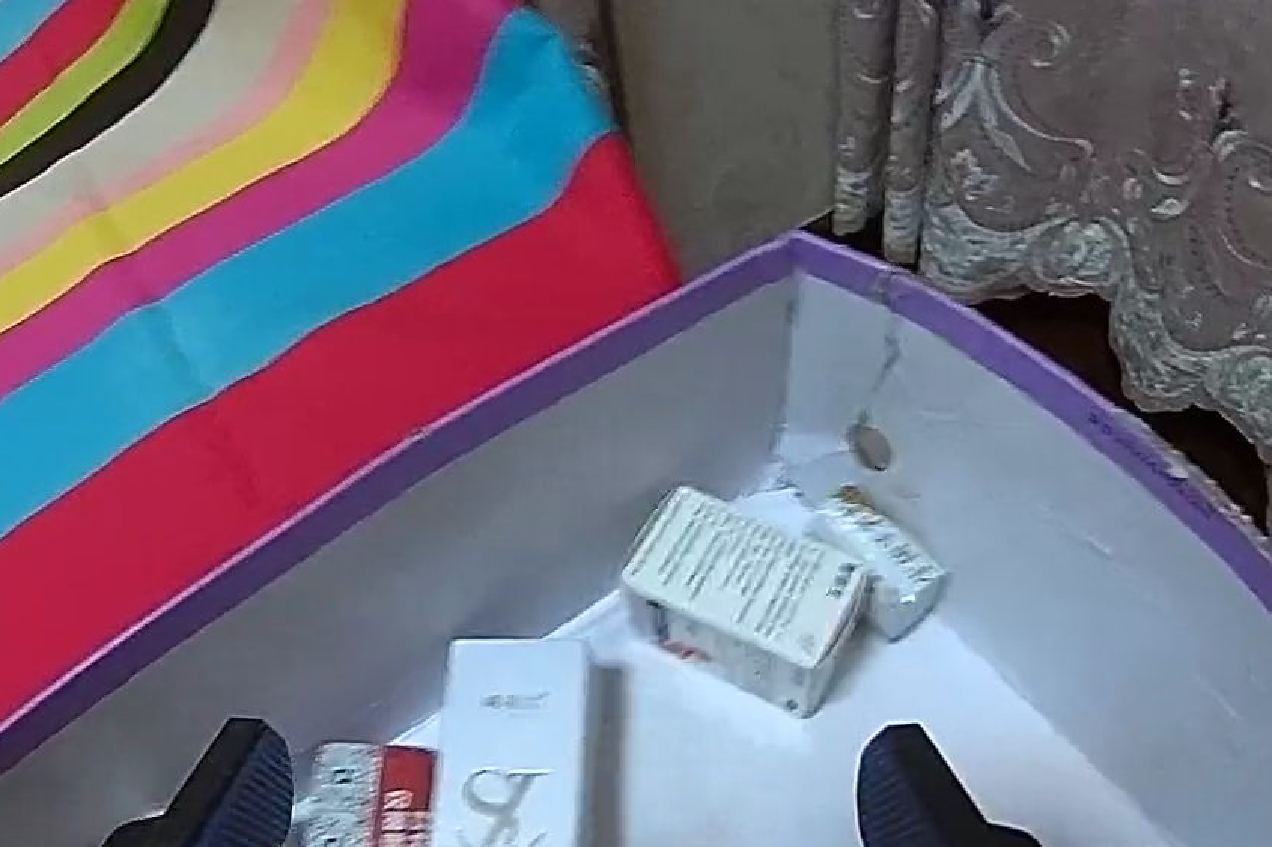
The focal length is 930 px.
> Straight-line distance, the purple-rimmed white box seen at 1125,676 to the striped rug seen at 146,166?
Approx. 41.7 centimeters.
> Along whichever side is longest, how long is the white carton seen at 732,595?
Approx. 7.1 centimeters.
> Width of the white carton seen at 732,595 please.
Approx. 4.7 centimeters.
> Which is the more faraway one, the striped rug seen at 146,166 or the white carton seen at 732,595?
The striped rug.
